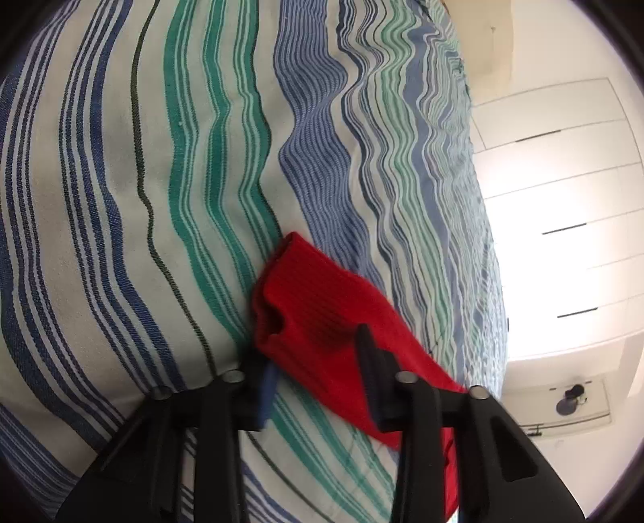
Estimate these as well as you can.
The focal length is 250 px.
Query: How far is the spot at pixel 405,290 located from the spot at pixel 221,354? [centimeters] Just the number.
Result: 14.6
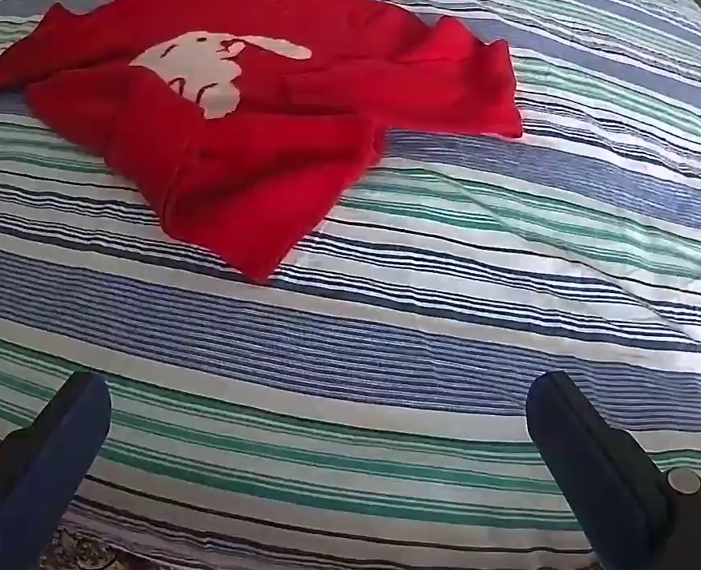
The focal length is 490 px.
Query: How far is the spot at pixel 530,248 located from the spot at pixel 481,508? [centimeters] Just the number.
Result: 19.0
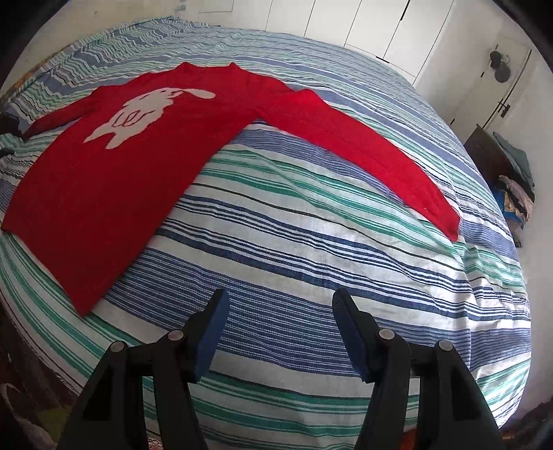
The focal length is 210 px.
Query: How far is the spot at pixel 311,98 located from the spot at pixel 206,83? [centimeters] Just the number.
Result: 20.4
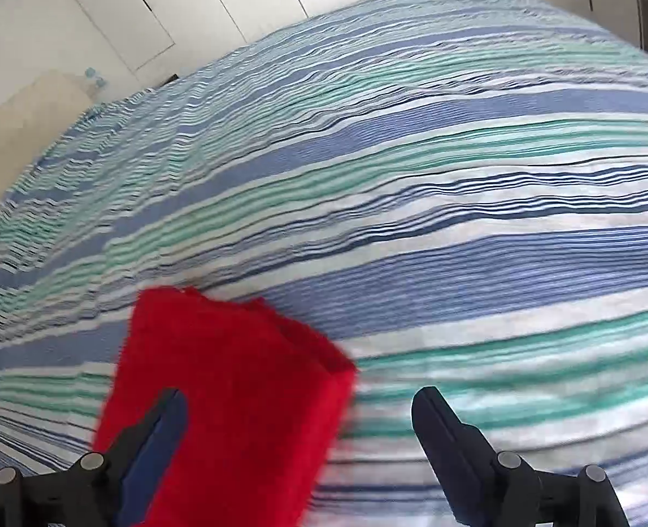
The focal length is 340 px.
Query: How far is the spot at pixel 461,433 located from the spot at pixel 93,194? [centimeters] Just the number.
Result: 86.1
